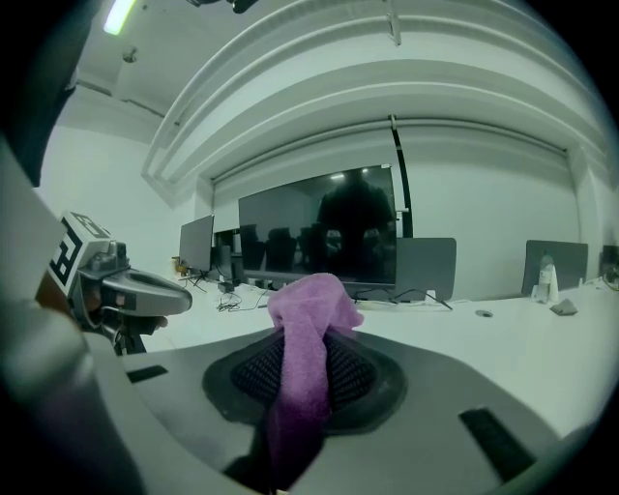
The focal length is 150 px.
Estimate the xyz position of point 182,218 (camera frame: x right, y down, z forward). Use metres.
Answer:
(-1.426, -0.359, 1.312)

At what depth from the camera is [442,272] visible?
418 mm

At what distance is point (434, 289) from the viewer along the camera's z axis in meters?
0.432

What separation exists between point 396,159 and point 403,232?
0.439 m

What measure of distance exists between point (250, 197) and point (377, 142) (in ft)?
2.670

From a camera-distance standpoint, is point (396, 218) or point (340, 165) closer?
point (396, 218)

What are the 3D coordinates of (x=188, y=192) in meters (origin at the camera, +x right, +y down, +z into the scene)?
(-1.327, -0.634, 1.262)

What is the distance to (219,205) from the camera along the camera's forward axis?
4.339ft

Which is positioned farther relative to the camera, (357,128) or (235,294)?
(357,128)

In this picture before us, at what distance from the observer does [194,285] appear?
795mm

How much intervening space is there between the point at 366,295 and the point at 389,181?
41.6 centimetres

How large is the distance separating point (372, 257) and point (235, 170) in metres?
1.398

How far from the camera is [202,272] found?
0.974 meters

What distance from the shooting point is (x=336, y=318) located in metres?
0.104

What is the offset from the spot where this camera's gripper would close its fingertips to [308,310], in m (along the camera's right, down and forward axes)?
(0.006, -0.011, -0.008)

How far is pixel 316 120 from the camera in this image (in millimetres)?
735

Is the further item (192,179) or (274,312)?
(192,179)

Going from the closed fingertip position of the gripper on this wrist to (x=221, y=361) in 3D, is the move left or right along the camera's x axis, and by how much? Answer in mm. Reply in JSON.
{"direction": "left", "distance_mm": 31}

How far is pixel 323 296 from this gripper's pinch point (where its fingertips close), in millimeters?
26

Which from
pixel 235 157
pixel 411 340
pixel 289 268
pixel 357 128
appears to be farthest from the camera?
pixel 235 157

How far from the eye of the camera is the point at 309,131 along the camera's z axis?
2.716 feet

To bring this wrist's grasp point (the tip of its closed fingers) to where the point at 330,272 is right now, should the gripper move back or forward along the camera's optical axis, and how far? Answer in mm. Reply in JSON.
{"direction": "forward", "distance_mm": 350}

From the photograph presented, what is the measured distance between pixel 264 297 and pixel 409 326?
57.4 centimetres

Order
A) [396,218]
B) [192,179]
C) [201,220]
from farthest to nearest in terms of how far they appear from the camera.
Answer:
1. [192,179]
2. [201,220]
3. [396,218]

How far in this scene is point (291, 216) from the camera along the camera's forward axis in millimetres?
496

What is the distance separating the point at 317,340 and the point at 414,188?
91.9cm

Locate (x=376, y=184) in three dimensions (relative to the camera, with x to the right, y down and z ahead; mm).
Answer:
(189, -190, 373)
